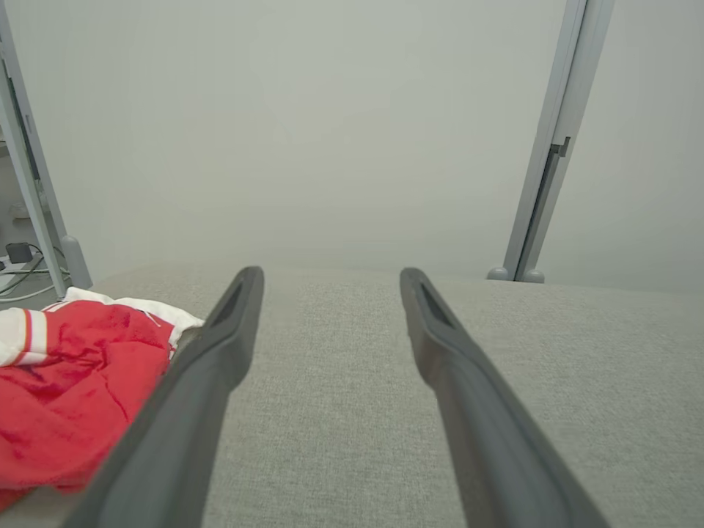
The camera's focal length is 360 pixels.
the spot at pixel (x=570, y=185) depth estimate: 65 centimeters
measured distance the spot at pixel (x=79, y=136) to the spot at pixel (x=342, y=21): 56 centimeters
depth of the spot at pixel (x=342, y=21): 56 centimeters
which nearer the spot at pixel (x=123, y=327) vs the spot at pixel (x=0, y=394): the spot at pixel (x=0, y=394)
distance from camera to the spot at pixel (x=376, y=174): 67 centimeters
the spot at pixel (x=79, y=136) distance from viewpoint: 69 centimeters
